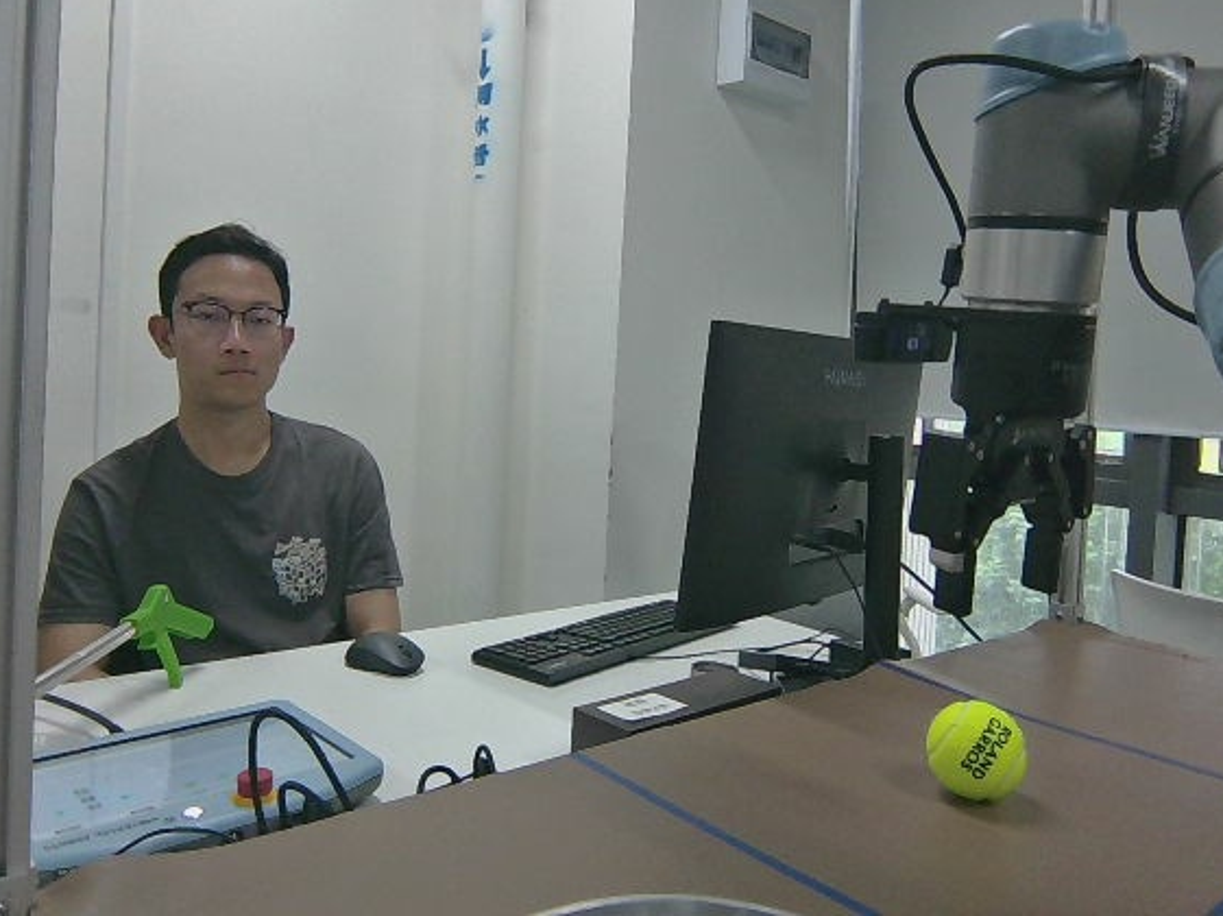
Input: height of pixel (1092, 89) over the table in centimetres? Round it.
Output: 45 centimetres
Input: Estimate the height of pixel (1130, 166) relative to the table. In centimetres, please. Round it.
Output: 41 centimetres
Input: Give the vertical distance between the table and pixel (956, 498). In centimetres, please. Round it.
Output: 23 centimetres
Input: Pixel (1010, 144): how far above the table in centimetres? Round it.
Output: 42 centimetres
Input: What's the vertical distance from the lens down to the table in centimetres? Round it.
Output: 29 centimetres
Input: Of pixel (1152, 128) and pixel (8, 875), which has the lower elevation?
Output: Pixel (8, 875)
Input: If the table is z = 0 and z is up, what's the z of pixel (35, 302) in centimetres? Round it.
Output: 31 centimetres
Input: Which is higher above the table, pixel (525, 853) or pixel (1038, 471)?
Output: Pixel (1038, 471)
